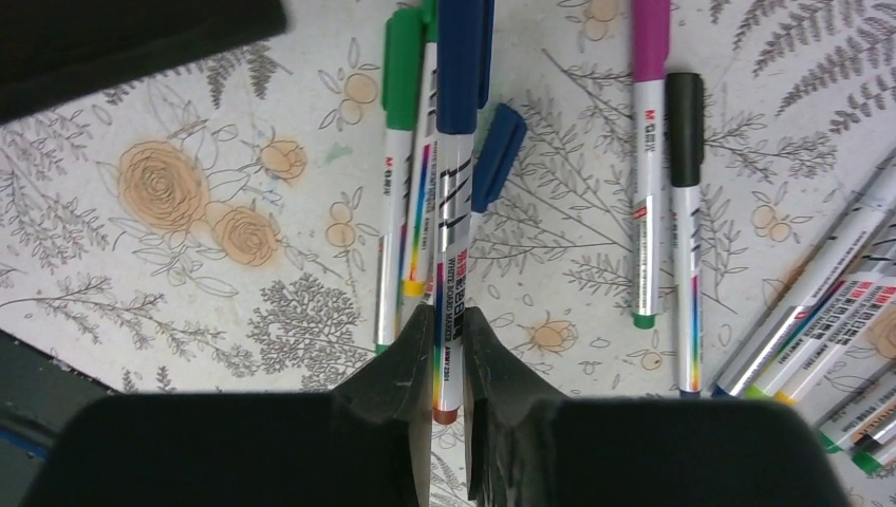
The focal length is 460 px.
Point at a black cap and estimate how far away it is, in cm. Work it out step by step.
Position in the image: (683, 81)
Endpoints: (684, 73), (684, 186)
Size in the image = 186 − 73 = 113 px
Actual size ≈ 4.0 cm
Distance from the camera = focal length × actual size ÷ size in the image = 460 × 4.0 ÷ 113 = 16.3 cm
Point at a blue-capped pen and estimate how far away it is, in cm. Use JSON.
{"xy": [459, 50], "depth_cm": 11.0}
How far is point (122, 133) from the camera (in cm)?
18.9
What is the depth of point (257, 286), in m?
0.208
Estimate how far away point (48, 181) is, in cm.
19.7
